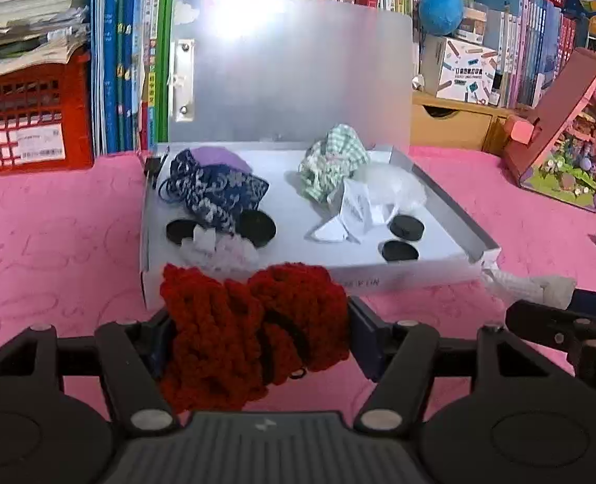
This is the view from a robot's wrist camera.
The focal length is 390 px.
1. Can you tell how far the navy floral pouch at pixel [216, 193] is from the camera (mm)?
340 mm
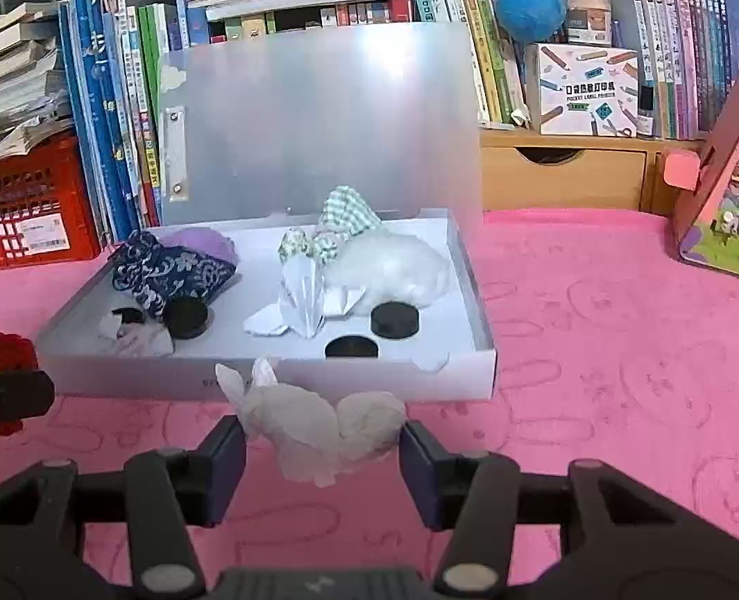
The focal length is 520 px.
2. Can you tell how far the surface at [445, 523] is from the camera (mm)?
94 mm
